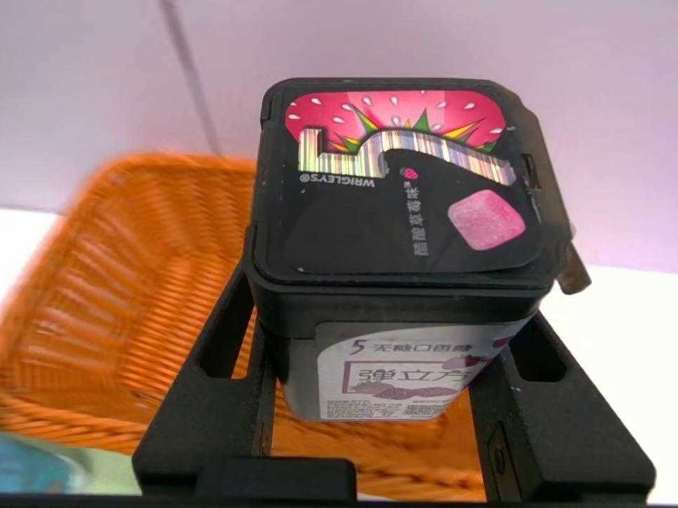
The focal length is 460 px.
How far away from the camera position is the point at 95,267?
315 millimetres

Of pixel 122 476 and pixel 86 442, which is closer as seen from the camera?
pixel 86 442

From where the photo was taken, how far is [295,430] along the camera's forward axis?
26.0 cm

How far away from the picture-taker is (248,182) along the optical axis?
32.5cm

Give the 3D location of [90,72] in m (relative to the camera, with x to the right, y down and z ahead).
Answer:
(-0.161, -0.118, 0.292)

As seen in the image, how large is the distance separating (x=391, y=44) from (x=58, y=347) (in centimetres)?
27.1

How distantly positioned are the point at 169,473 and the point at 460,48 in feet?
0.81

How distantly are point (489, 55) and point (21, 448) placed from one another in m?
0.38

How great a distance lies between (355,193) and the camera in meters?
0.08

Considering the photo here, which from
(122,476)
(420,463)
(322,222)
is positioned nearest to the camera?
(322,222)

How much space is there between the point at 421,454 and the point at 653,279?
0.26 m

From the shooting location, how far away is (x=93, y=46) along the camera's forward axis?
27.6cm

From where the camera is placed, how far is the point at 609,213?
33.9 cm

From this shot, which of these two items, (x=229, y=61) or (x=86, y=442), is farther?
(x=229, y=61)

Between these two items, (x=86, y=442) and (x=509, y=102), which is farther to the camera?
(x=86, y=442)

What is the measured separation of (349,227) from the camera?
7.3 centimetres

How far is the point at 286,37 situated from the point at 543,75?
0.466ft

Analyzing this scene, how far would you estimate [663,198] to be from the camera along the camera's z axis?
31.9 cm

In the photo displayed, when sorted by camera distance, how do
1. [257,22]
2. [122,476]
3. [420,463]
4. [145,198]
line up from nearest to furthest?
1. [420,463]
2. [257,22]
3. [122,476]
4. [145,198]

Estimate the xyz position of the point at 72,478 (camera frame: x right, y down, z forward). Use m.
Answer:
(-0.170, 0.143, 0.283)

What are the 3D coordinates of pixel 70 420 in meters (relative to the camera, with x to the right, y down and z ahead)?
(-0.130, 0.081, 0.216)

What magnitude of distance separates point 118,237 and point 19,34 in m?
0.14

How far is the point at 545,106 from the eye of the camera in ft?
0.89
